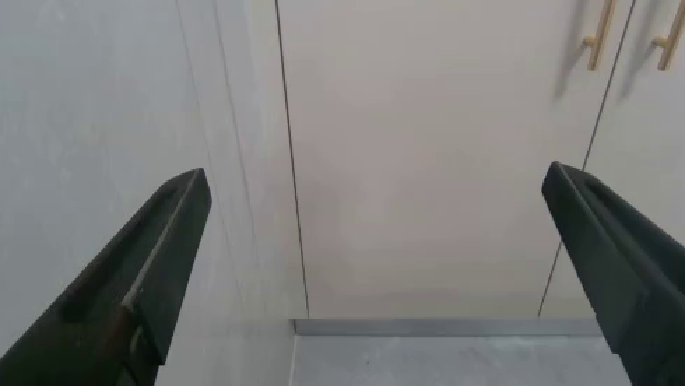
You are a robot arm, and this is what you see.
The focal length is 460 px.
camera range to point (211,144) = 391 mm
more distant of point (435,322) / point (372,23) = point (435,322)
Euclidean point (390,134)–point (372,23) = 143 mm
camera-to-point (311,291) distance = 754 mm
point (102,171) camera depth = 230 mm
